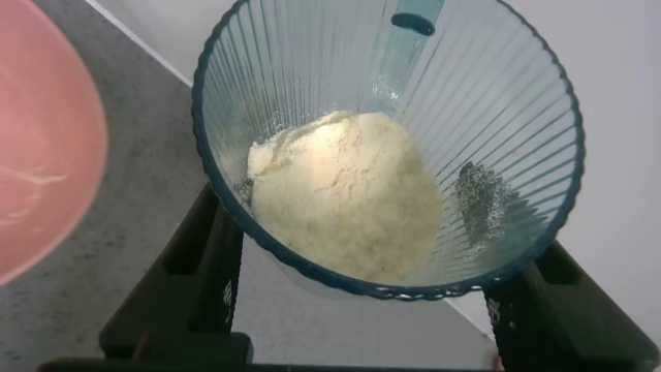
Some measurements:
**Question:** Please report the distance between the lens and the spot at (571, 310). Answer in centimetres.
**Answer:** 7.0 centimetres from the camera.

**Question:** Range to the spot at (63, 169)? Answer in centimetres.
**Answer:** 17.1 centimetres from the camera.

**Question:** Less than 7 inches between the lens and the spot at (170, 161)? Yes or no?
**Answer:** no

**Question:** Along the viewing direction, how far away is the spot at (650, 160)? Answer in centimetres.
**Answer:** Looks like 35.4 centimetres.

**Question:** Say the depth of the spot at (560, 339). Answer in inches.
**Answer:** 2.6 inches or so.

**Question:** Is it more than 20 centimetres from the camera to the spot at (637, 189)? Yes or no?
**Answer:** yes

